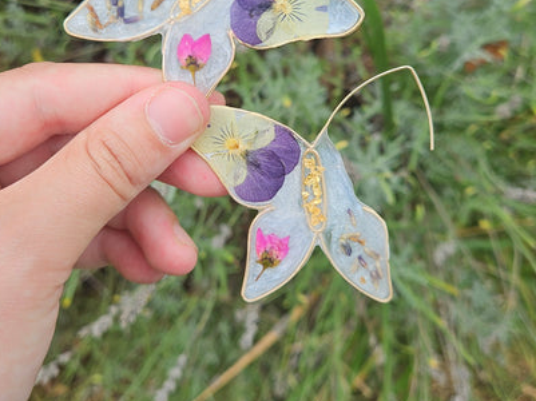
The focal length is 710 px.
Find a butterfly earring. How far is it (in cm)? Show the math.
Location: (211, 0)
Edge pixels: (64, 22), (350, 0)
Span in the image = sqrt((350 - 64)**2 + (22 - 0)**2) = 287 px
Physical span ~ 6.8 cm
Distance = focal length * physical span / span in the image = 710 * 6.8 / 287 = 16.8 cm
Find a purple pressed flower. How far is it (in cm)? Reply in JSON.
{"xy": [250, 0], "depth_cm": 16.6}
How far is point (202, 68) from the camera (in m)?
0.17
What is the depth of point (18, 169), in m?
0.21
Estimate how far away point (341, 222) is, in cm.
17.4
